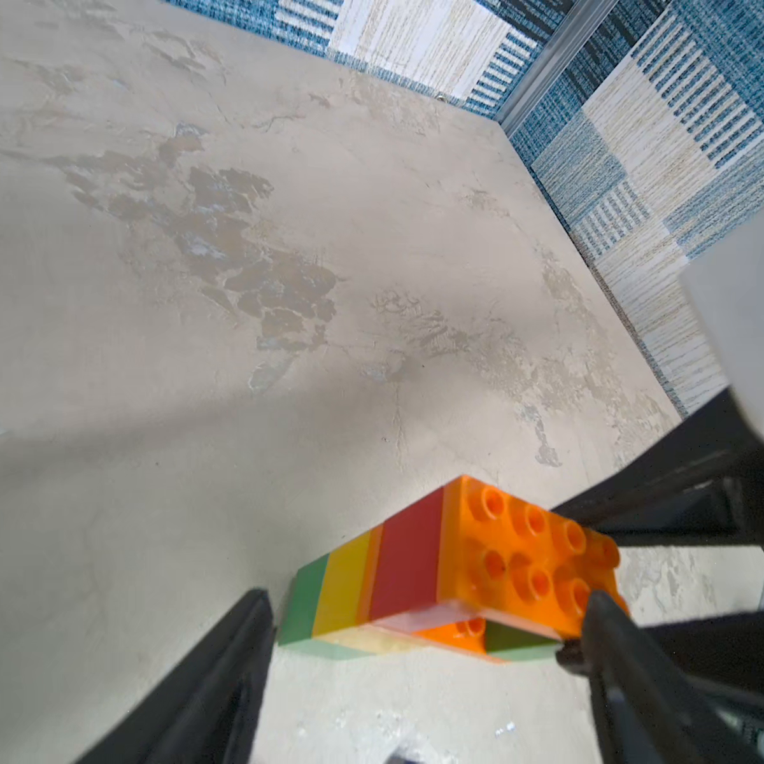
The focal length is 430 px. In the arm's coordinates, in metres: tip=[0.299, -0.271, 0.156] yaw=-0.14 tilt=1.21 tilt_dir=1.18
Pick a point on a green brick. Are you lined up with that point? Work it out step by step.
Green brick: at (512, 643)
Where the gripper would land if lowered straight down: (254, 670)
Error right in the picture ≈ 0.053 m
Error up in the picture ≈ 0.002 m
Picture right, in the arm's axes = (cos(yaw), sin(yaw)) = (cos(-0.14), sin(-0.14)) = (0.990, -0.140)
Picture up, in the arm's axes = (-sin(yaw), cos(yaw)) = (0.140, 0.990)
Move = error right × picture right + error up × picture up = 0.053 × (0.990, -0.140) + 0.002 × (0.140, 0.990) = (0.053, -0.005) m
Goal = tip + move = (0.299, -0.271) + (0.053, -0.005) = (0.352, -0.276) m
Length of the move = √(0.053² + (-0.005)²) = 0.053 m
Lined up (within 0.02 m)? 0.053 ≥ 0.02, so no
